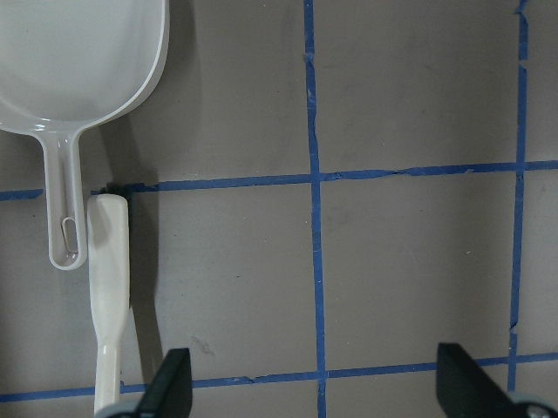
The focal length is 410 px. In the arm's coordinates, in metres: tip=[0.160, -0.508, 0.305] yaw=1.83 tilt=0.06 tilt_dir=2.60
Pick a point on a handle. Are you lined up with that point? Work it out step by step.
Handle: pixel (61, 151)
Going straight down, the gripper lands at: (281, 240)
Error right in the image ~ -0.204 m
Error up in the image ~ 0.100 m
Image right, in the arm's axes = (cos(yaw), sin(yaw)) = (cos(1.83), sin(1.83)) = (-0.256, 0.967)
Image up, in the arm's axes = (-sin(yaw), cos(yaw)) = (-0.967, -0.256)
Move = error right * image right + error up * image up = -0.204 * (-0.256, 0.967) + 0.100 * (-0.967, -0.256) = (-0.044, -0.223) m
Target = tip + move = (0.160, -0.508) + (-0.044, -0.223) = (0.116, -0.731) m
Length of the move = sqrt((-0.044)**2 + (-0.223)**2) = 0.227 m
Lined up (within 0.02 m)? 0.227 >= 0.02, so no
